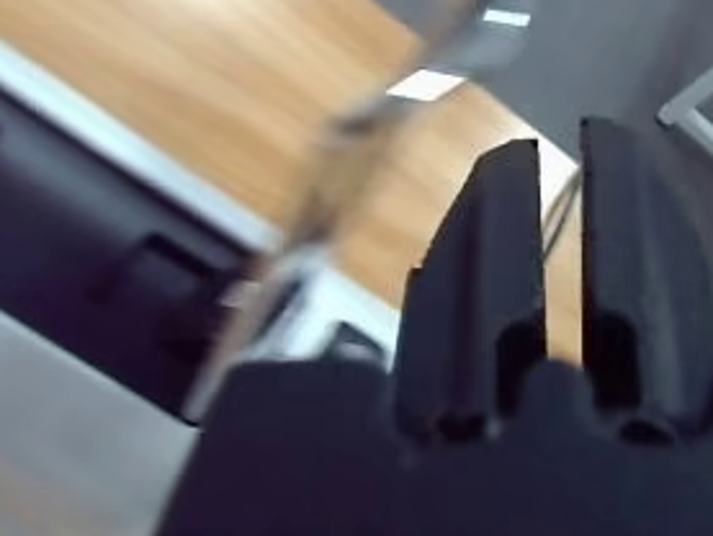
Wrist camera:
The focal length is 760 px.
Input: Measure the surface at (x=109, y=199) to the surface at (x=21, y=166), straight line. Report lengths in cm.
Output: approximately 2.2cm
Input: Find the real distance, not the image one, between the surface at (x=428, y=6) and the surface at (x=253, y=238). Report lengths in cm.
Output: approximately 154.2cm
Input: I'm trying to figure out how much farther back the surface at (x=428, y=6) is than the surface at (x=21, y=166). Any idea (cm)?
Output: approximately 144.3cm
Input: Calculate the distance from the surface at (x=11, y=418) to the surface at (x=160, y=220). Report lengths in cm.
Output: approximately 6.0cm
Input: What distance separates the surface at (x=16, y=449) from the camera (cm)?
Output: approximately 22.4cm
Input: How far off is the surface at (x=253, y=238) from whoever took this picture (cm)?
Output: approximately 25.0cm
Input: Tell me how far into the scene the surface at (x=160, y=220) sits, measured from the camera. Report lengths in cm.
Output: approximately 23.6cm
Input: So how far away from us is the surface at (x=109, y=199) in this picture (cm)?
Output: approximately 23.2cm
